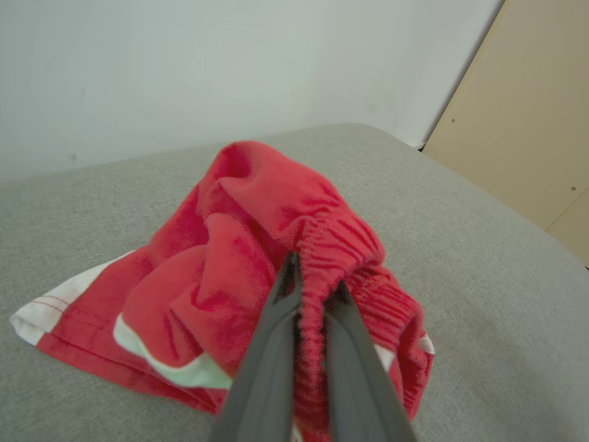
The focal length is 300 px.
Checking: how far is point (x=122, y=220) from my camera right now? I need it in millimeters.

about 257 millimeters

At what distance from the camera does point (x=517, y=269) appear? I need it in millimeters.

about 337 millimeters

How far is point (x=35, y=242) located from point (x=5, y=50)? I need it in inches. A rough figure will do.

about 10 inches

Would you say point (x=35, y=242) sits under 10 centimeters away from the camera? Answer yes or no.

no

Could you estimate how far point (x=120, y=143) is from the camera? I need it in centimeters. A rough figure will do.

about 46 centimeters

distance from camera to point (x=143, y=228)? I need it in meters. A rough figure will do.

about 0.25 meters

